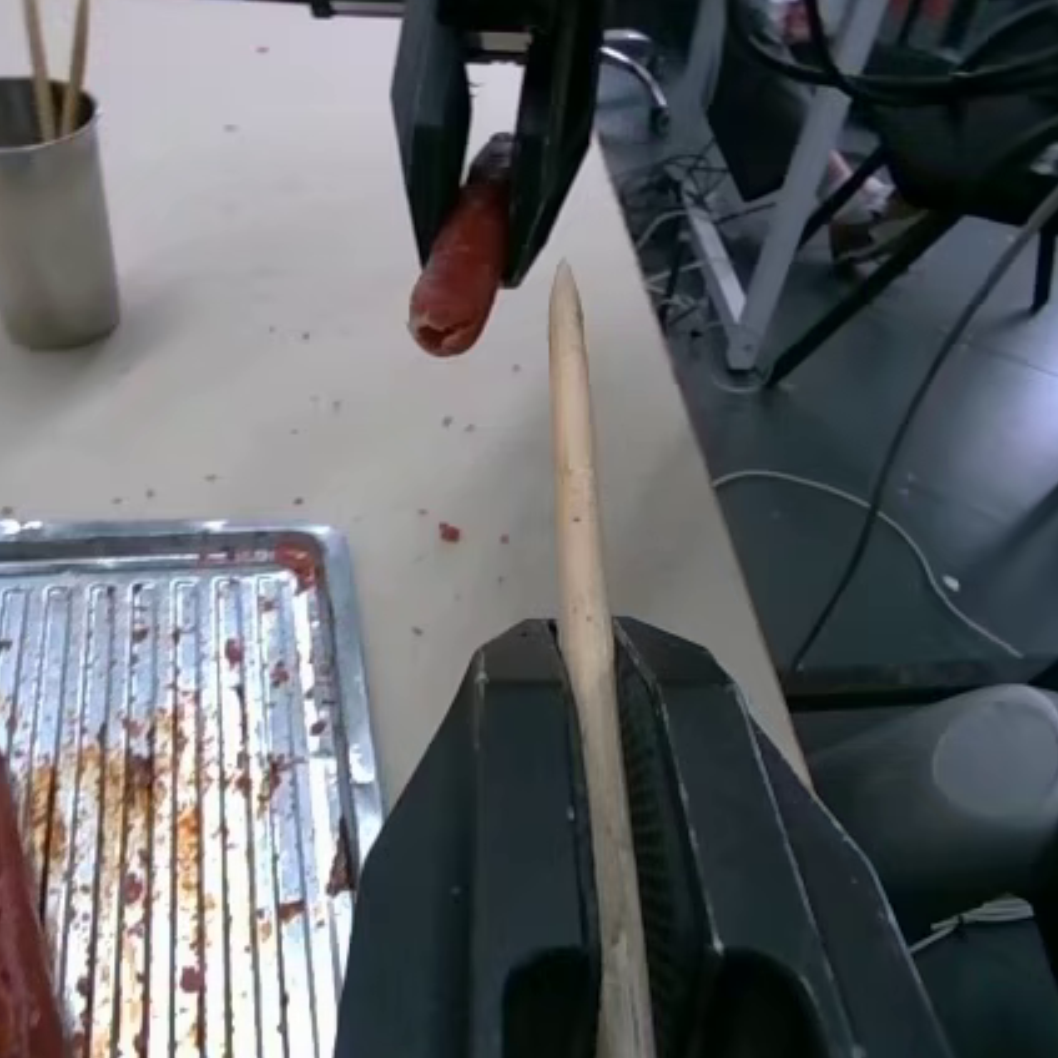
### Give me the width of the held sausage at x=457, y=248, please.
Probably around 1.4 cm.

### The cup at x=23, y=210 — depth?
The depth is 34.8 cm.

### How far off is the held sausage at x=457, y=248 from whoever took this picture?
That's 19.7 cm.

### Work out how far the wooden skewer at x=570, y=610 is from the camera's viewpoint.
That's 9.5 cm.

